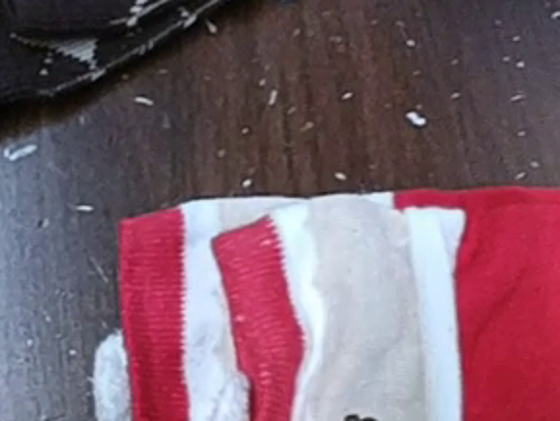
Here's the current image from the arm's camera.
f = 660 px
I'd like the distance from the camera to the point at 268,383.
126 mm
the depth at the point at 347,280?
136 mm
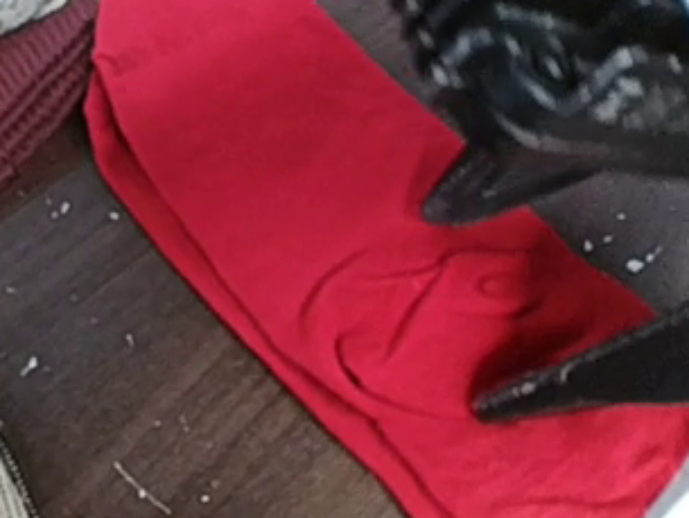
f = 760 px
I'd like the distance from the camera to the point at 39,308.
191 mm
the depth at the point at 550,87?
73 mm
